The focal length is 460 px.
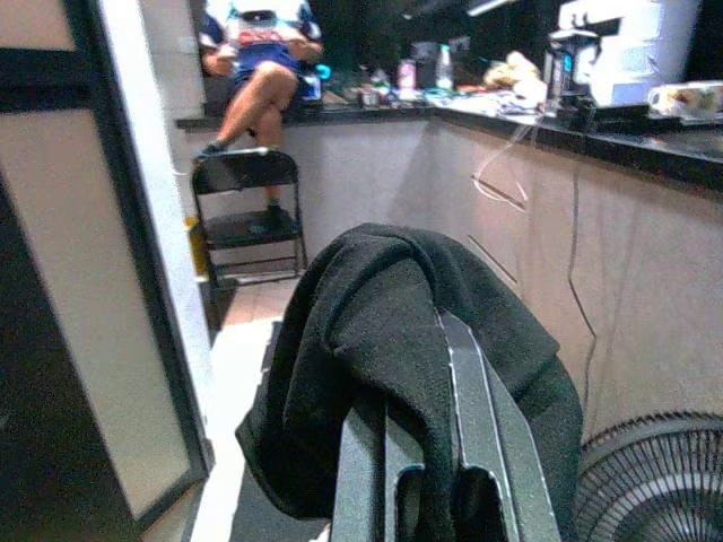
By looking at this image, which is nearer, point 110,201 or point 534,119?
point 110,201

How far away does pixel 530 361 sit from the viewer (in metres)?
0.114

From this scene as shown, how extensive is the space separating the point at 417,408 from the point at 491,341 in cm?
5.5

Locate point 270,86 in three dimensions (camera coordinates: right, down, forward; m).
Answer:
(-0.331, -0.636, 1.576)

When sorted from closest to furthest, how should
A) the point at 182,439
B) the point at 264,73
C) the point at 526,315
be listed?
the point at 526,315 → the point at 182,439 → the point at 264,73

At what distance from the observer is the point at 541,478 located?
0.218 ft

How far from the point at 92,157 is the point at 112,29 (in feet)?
0.767

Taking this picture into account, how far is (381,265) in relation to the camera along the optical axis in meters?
0.105

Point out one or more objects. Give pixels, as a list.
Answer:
- dark counter (633, 148)

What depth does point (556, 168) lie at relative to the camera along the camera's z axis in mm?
1103

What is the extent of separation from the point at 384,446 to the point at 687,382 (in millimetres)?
870

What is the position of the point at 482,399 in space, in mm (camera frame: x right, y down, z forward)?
(19, 20, 73)

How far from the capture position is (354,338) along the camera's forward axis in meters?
0.085

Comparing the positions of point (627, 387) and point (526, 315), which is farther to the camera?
point (627, 387)

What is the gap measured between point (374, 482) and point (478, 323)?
0.066 m

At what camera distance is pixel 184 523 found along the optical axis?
99.3 cm

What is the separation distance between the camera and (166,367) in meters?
0.962

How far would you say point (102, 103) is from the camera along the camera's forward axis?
790mm
